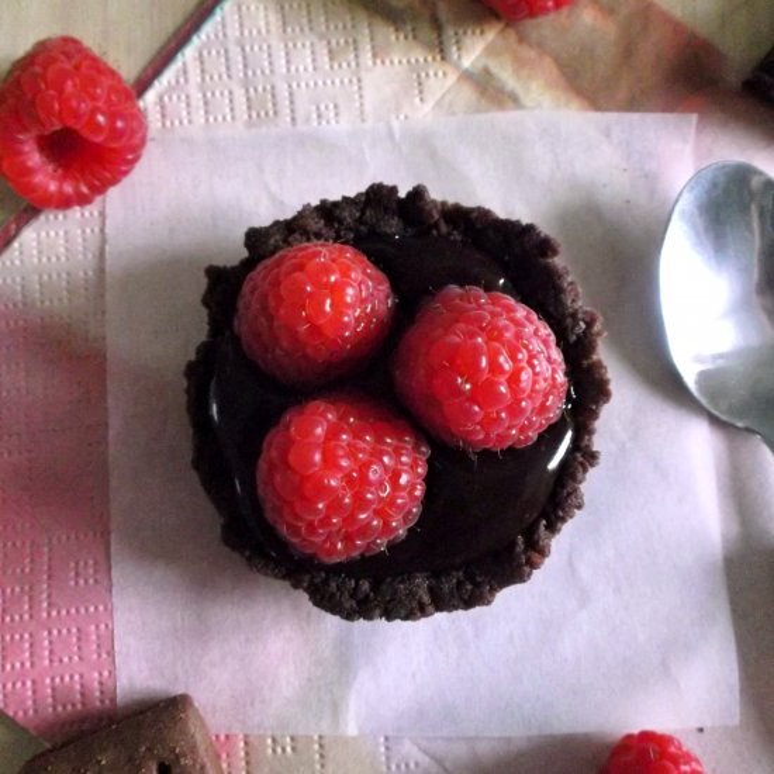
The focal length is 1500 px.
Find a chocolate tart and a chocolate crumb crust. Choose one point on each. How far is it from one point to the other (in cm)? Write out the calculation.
Chocolate tart: pixel (460, 487), depth: about 20.4 cm
Chocolate crumb crust: pixel (528, 284), depth: about 21.4 cm
Offset across the image: about 3.0 cm
Depth offset = 21.4 - 20.4 = 1.0 cm
Total distance = sqrt(offset across the image^2 + depth offset^2) = sqrt(3.0^2 + 1.0^2) = 3.2 cm
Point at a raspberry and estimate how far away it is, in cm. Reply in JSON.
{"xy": [480, 370], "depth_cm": 18.4}
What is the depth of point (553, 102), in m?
0.238
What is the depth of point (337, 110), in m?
0.236
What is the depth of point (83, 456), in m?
0.226
